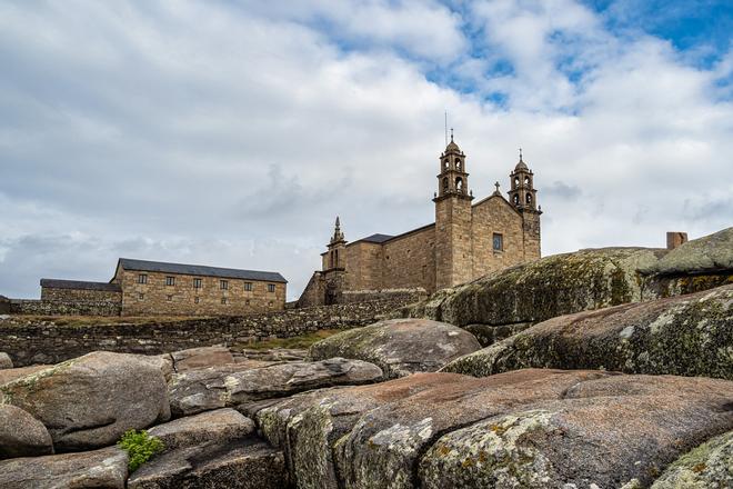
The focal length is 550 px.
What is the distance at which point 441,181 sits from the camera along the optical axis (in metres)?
53.9

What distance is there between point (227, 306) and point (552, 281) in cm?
5894

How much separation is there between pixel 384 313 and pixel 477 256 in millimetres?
25553

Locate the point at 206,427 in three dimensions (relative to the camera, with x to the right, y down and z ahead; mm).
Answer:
(-2349, 2674, 8102)

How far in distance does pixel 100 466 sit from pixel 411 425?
4.47 meters

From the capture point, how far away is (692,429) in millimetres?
3457

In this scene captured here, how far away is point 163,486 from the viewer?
6652 millimetres

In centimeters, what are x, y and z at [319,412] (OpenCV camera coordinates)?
(-54, 192, 633)

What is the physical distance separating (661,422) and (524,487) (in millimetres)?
1045

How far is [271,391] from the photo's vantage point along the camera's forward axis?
378 inches

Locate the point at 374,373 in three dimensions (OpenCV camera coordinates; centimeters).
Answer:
(15, 229, 978)

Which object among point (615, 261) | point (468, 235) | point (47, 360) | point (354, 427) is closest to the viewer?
point (354, 427)

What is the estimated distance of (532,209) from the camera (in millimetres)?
58781

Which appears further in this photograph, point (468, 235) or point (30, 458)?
point (468, 235)

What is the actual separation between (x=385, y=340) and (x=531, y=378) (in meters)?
5.47

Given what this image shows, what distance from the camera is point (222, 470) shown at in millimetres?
6895

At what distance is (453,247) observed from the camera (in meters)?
50.8

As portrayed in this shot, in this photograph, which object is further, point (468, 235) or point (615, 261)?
point (468, 235)

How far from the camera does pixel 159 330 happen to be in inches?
928

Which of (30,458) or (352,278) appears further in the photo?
(352,278)

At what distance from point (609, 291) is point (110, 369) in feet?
25.9

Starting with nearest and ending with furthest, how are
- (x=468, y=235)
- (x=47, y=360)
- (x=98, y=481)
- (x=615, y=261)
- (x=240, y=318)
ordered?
1. (x=98, y=481)
2. (x=615, y=261)
3. (x=47, y=360)
4. (x=240, y=318)
5. (x=468, y=235)

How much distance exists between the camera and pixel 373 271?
61094 mm
